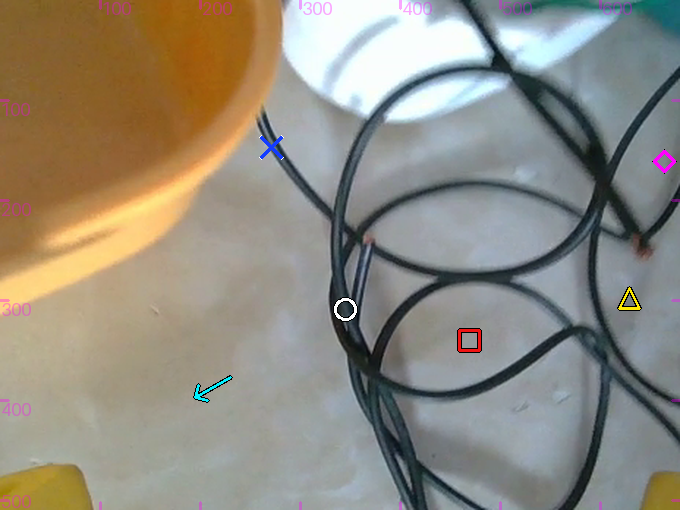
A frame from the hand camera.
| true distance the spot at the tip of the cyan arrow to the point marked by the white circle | 5 cm |
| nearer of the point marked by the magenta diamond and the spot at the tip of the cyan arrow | the spot at the tip of the cyan arrow |
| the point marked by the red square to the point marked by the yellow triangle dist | 7 cm |
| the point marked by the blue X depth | 18 cm |
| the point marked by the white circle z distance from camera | 17 cm |
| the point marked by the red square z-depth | 18 cm |
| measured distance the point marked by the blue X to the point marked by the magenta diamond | 17 cm |
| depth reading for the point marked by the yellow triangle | 21 cm |
